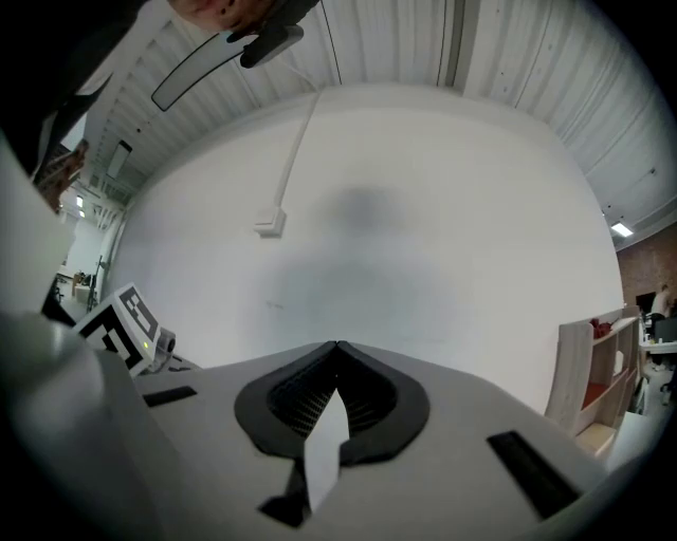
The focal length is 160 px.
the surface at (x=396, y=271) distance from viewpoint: 15.6 inches
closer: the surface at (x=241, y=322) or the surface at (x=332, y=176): the surface at (x=241, y=322)
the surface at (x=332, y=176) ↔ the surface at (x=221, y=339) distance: 26.9 inches
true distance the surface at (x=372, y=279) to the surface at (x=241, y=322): 16.6 inches
